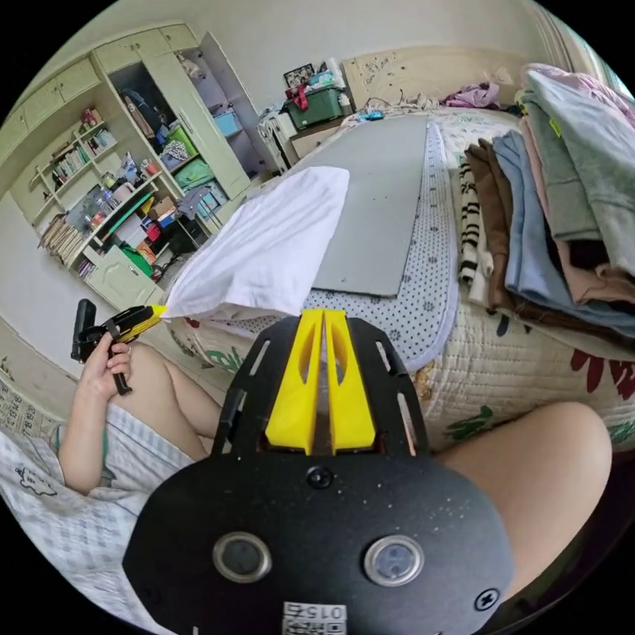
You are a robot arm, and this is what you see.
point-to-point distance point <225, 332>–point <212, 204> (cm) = 251.5
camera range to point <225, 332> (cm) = 31.3
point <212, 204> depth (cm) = 212.6
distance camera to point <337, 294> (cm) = 23.0
